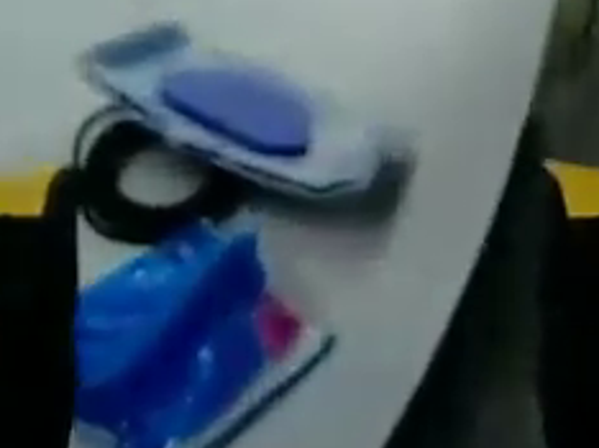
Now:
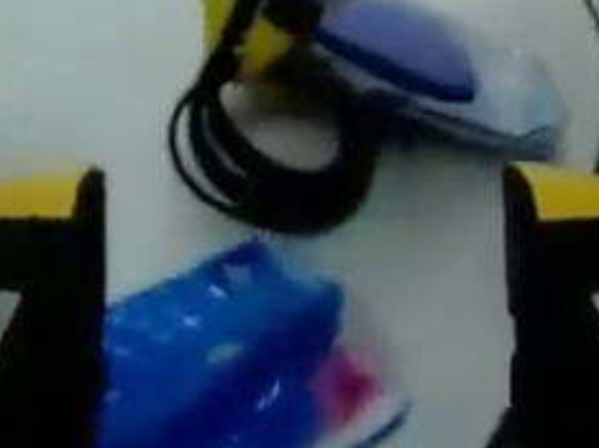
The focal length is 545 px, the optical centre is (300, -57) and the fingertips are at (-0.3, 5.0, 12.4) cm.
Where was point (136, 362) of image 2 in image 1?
[108, 315]
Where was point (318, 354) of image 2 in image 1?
[252, 299]
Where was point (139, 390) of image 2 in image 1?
[110, 334]
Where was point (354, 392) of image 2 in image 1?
[286, 328]
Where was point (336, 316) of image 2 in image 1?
[261, 261]
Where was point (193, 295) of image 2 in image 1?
[152, 264]
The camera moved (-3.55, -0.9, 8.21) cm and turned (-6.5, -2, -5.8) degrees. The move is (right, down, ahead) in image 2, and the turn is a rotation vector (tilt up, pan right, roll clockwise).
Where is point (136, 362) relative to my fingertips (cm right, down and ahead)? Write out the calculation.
In image 1: (108, 315)
Lens distortion: too large to triangulate
Depth by eye ≈ 14.8 cm
Right of the camera ≈ -6.0 cm
Down from the camera ≈ 15.3 cm
From the fingertips = (right, down, depth) - fingertips = (-6.0, 15.3, 14.8) - (-0.3, 5.0, 12.4) = (-5.7, 10.3, 2.4) cm
Between the fingers? no
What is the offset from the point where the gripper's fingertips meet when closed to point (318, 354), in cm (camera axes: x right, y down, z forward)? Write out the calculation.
In image 1: (252, 299)
Lens distortion: too large to triangulate
Depth by eye ≈ 16.0 cm
Right of the camera ≈ 0.7 cm
Down from the camera ≈ 15.3 cm
From the fingertips = (right, down, depth) - fingertips = (0.7, 15.3, 16.0) - (-0.3, 5.0, 12.4) = (1.0, 10.3, 3.6) cm
Between the fingers? no
